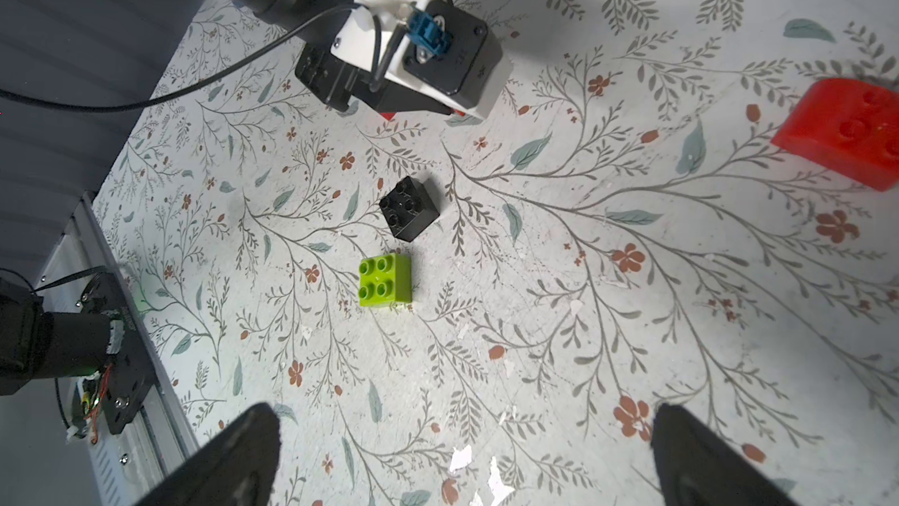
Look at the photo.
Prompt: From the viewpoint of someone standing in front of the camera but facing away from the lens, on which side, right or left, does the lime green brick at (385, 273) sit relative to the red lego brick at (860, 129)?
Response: left

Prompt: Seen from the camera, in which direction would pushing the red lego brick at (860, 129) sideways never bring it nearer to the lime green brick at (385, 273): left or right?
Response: right

